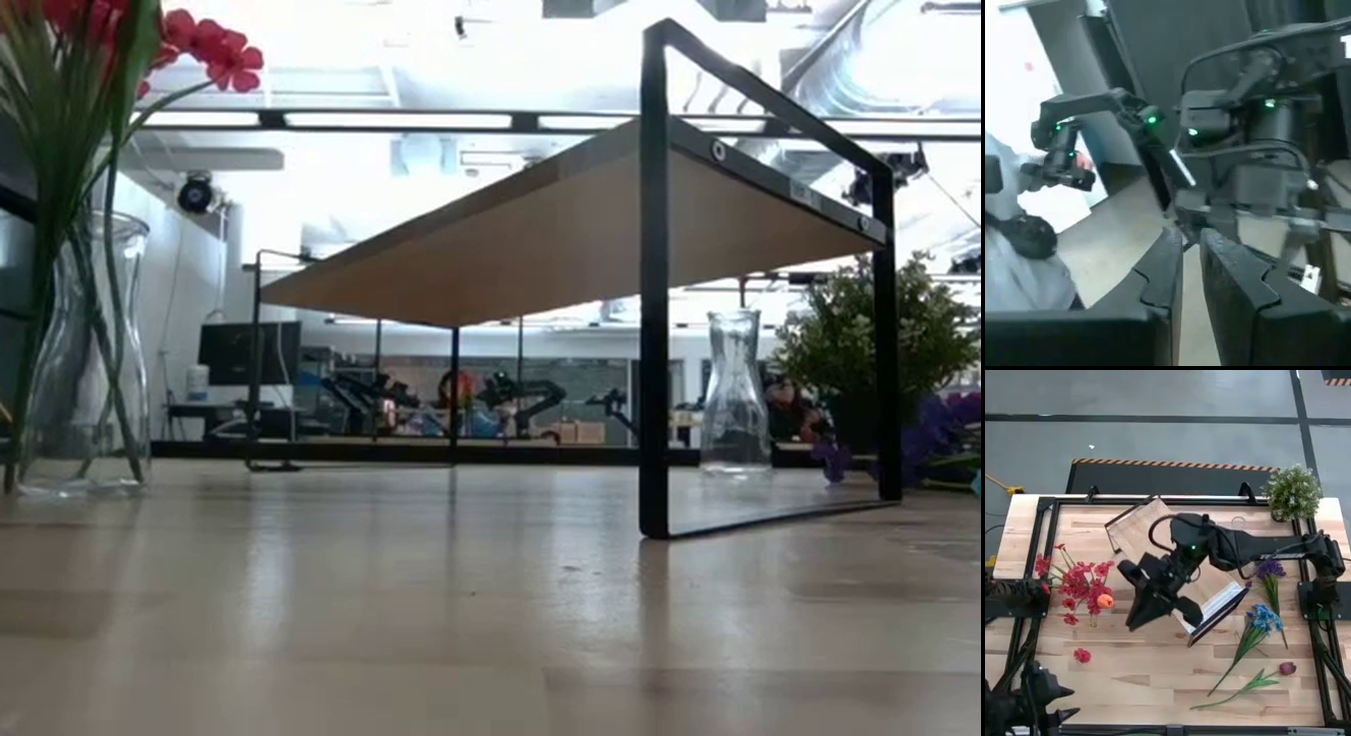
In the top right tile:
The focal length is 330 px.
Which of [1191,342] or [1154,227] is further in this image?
[1154,227]

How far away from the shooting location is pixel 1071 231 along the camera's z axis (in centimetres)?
344.9

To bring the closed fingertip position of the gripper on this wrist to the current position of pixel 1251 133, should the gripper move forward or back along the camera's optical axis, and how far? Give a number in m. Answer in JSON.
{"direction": "forward", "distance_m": 0.241}

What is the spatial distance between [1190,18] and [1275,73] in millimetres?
2128

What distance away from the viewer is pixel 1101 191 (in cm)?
397.8

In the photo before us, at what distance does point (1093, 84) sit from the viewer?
3.546 meters

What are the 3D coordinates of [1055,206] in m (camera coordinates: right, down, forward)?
(-1.168, 0.249, 3.396)

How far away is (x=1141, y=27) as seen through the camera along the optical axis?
7.026ft

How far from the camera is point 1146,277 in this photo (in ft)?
0.228

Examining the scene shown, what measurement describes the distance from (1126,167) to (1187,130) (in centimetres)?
439.2

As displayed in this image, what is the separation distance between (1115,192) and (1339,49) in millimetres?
3855

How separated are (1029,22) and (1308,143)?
3.685 meters

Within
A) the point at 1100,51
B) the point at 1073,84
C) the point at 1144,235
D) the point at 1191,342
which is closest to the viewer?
the point at 1191,342

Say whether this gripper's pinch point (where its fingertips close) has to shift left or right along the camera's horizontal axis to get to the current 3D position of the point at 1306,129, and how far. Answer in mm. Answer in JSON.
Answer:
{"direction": "right", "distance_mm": 139}

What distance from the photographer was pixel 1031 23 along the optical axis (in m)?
3.308

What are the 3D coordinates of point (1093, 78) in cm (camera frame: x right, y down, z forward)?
(-80.5, -111.9, 352.1)

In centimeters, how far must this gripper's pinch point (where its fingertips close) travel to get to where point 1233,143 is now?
26.9

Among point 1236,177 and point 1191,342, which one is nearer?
point 1236,177

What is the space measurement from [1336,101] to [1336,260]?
95.24 inches

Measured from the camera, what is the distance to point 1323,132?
270.7 centimetres

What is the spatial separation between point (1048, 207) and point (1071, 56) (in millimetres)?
1610

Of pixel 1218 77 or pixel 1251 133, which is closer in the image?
pixel 1251 133

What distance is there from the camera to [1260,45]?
0.316 meters

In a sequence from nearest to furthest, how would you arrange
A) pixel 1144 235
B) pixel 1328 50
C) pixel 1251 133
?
1. pixel 1328 50
2. pixel 1251 133
3. pixel 1144 235

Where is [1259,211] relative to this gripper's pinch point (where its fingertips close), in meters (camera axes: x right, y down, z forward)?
(0.076, 0.008, 0.201)

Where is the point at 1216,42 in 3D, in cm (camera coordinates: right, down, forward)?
(33.5, -97.3, 228.9)

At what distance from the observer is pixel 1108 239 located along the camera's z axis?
9.960 ft
